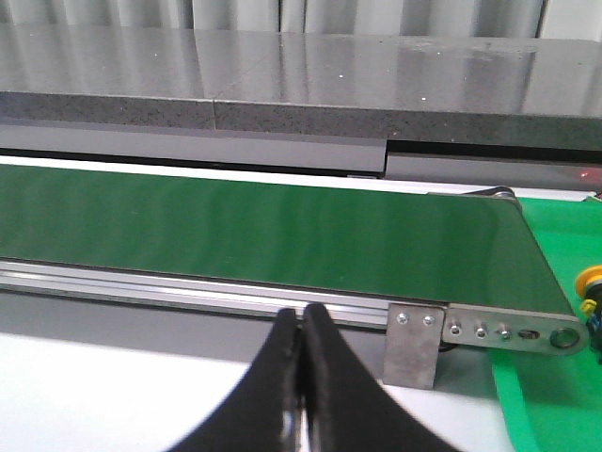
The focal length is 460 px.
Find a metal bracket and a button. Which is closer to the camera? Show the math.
Metal bracket: at (415, 344), depth ≈ 29.8 cm
Button: at (590, 282), depth ≈ 37.3 cm
Depths: 29.8 < 37.3
Closer to the camera: metal bracket
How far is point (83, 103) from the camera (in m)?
0.60
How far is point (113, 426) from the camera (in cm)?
28.9
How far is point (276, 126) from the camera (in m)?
0.58
